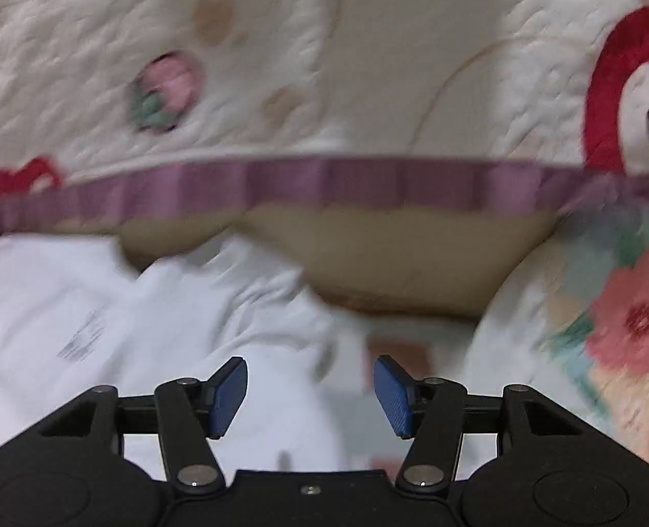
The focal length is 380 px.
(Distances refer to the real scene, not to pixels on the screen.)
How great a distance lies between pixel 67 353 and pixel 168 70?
0.769ft

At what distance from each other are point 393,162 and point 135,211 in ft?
0.777

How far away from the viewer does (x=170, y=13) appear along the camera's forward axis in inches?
9.37

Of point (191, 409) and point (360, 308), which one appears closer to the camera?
point (191, 409)

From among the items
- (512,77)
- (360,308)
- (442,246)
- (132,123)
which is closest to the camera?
(512,77)

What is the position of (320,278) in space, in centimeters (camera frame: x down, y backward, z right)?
(1.5, -37.5, -0.4)

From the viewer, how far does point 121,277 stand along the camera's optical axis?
341 millimetres

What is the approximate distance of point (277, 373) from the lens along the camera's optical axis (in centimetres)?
28.7

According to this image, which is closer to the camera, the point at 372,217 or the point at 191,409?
the point at 191,409

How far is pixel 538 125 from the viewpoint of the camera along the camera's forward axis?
9.56 inches

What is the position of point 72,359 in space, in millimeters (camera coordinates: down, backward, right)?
(67, -224, -179)

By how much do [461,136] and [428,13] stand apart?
98 mm

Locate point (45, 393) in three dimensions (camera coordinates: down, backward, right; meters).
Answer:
(0.088, -0.200, -0.190)

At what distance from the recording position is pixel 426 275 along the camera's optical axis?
1.199 ft

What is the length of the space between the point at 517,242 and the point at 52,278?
45.1 centimetres

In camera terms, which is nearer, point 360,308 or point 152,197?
point 152,197

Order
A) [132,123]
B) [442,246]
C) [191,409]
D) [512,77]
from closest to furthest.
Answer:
[191,409] → [512,77] → [132,123] → [442,246]

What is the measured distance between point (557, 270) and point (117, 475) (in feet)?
1.246

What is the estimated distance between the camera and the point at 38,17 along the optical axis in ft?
0.732

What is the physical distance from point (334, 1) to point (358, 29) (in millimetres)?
28

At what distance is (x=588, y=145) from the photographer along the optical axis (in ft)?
0.765

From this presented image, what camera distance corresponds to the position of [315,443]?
0.795 feet

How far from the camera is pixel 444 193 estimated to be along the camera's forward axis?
28.5 cm
